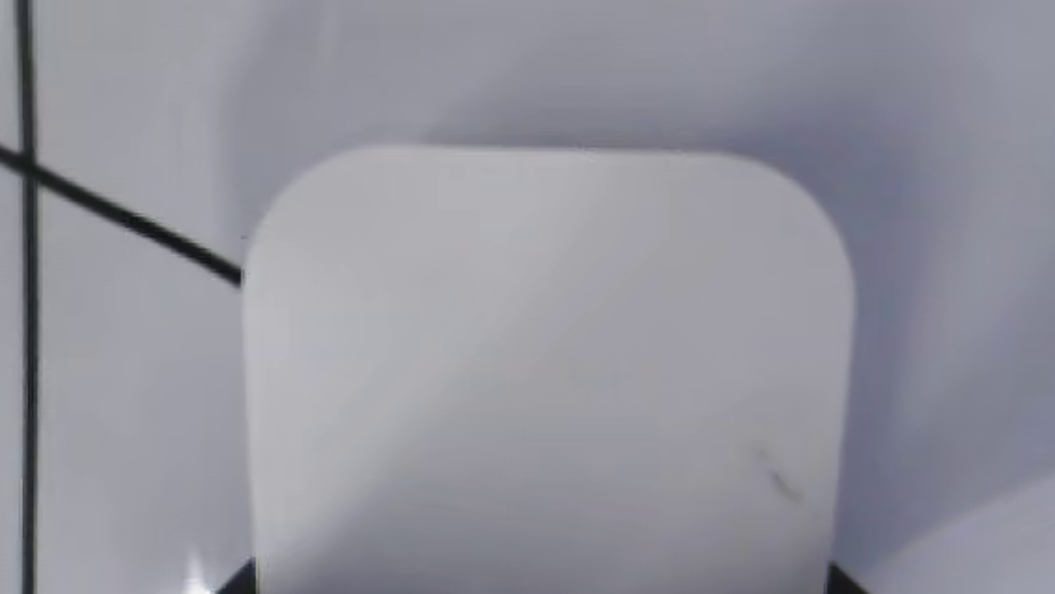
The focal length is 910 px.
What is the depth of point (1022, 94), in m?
0.114
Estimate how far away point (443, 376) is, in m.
0.094
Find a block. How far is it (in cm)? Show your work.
Position in the image: (542, 507)
Opposite edges: (253, 521), (833, 521)
Span in the image = 833 - 253 = 580 px
Real span ~ 6.2 cm
Distance = focal length * real span / span in the image = 910 * 6.2 / 580 = 9.7 cm
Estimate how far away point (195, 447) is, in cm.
13.3
